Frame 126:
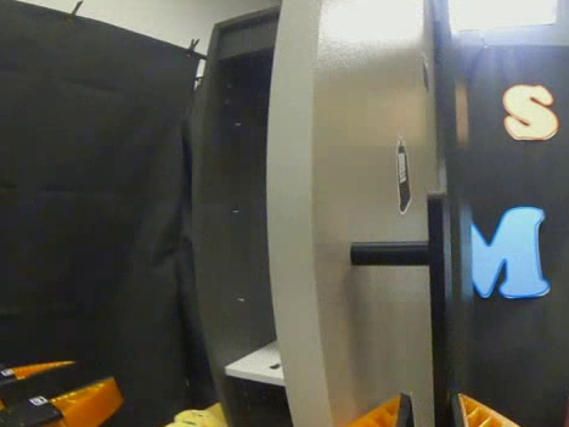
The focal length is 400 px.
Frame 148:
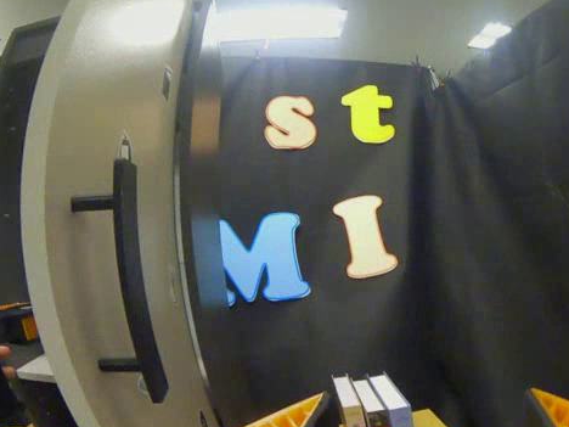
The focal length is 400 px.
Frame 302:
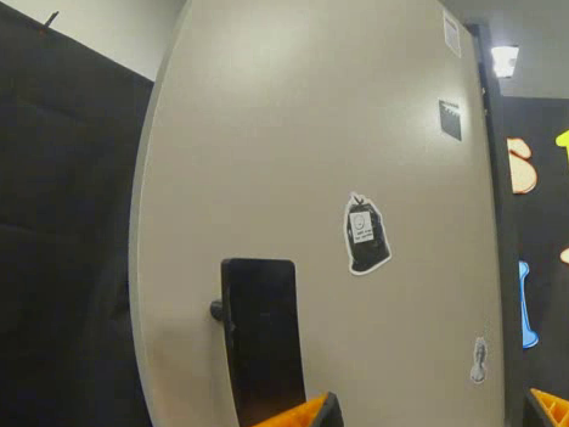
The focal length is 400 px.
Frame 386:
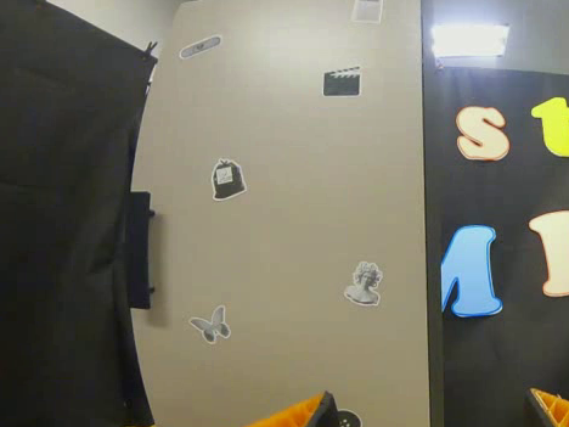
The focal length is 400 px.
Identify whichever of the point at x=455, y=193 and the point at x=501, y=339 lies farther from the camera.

point at x=455, y=193

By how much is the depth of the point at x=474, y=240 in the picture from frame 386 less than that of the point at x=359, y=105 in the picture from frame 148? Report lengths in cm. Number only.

34.7

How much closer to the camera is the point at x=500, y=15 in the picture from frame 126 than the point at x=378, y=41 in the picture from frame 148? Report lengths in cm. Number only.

72.6

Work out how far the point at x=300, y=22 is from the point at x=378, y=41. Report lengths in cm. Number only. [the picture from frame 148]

66.7

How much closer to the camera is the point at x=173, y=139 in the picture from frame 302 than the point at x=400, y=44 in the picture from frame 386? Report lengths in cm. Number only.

24.0

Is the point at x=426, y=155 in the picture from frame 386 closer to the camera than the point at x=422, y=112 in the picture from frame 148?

yes

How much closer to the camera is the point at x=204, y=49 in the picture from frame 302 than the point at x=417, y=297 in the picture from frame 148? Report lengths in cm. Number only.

85.2

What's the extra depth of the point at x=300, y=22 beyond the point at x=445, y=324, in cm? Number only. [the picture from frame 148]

143.1

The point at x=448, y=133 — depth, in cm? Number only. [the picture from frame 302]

32.1

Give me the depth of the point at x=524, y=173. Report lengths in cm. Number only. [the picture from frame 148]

77.1

